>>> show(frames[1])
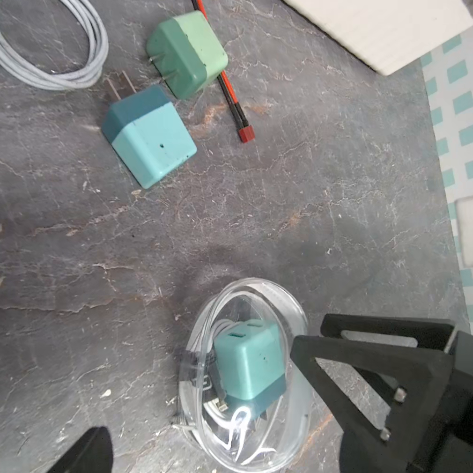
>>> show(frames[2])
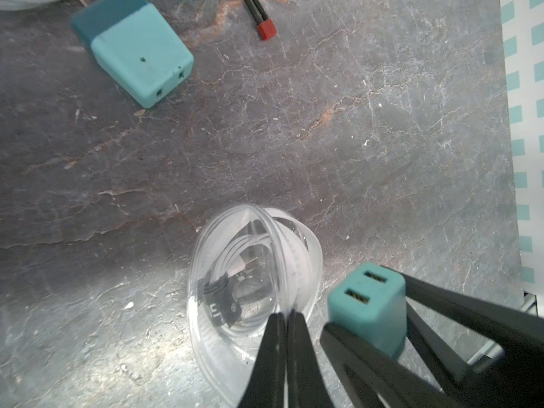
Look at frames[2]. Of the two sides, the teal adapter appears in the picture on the right.
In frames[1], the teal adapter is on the left.
